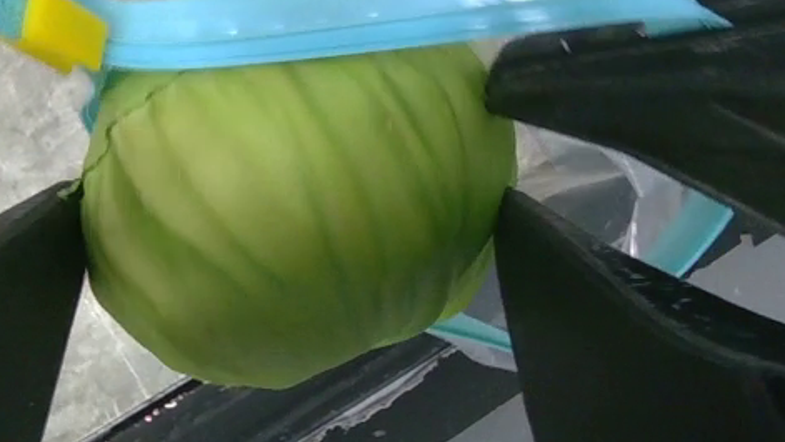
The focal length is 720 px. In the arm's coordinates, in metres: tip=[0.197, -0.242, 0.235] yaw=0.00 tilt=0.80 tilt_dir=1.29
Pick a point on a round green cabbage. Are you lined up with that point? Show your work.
Round green cabbage: pixel (297, 182)
Spot straight below the gripper: (293, 200)
Gap right in the image ~ -0.008 m
Gap up in the image ~ 0.012 m
Image right, in the arm's axes = (cos(yaw), sin(yaw)) = (cos(0.00), sin(0.00)) = (1.000, 0.000)
Image up, in the arm's axes = (-sin(yaw), cos(yaw)) = (0.000, 1.000)
Move = gap right * image right + gap up * image up = -0.008 * (1.000, 0.000) + 0.012 * (0.000, 1.000) = (-0.008, 0.012) m
Target = tip + move = (0.197, -0.242) + (-0.008, 0.012) = (0.189, -0.230) m
Distance to move = sqrt((-0.008)**2 + 0.012**2) = 0.014 m
Lined up (within 0.02 m)? 0.014 < 0.02, so yes
